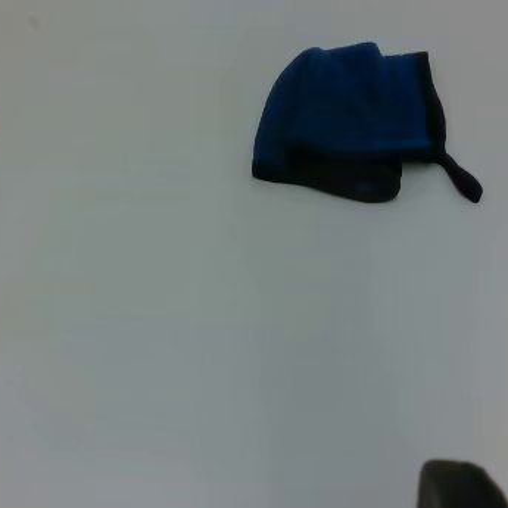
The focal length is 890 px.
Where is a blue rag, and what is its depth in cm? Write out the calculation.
Position in the image: (352, 112)
Endpoints: (261, 120), (445, 123)
Size in pixels = sqrt((445 - 261)**2 + (123 - 120)**2) = 184 px
True size ~ 12.6 cm
Distance from the camera = focal length * true size / size in pixels = 890 * 12.6 / 184 = 60.9 cm
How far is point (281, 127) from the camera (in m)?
0.601
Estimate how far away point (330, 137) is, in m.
0.601
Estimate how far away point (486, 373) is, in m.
0.522
